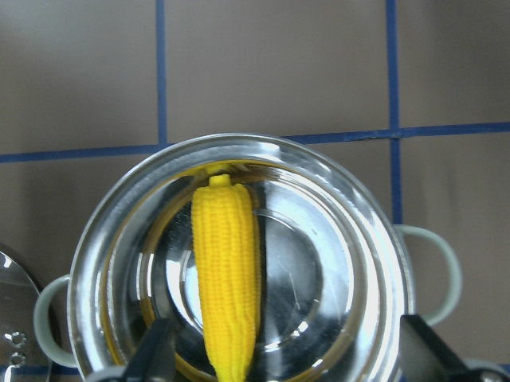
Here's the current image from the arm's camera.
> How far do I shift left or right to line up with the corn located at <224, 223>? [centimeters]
I'd say 4cm left.
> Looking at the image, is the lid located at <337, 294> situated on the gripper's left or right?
It's right for the lid located at <337, 294>.
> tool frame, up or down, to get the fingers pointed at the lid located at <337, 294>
Go down.
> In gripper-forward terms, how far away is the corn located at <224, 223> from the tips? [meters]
0.14m ahead.
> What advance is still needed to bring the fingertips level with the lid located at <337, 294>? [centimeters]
Close to 16cm.
